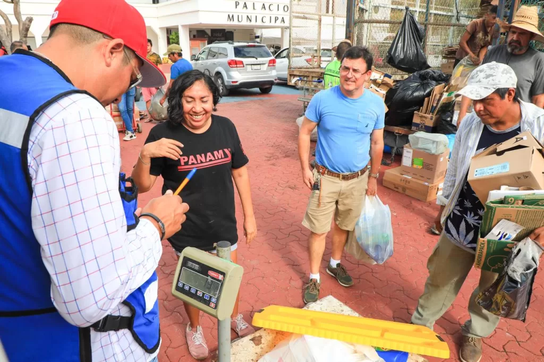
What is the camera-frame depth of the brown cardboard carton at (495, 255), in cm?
198.5
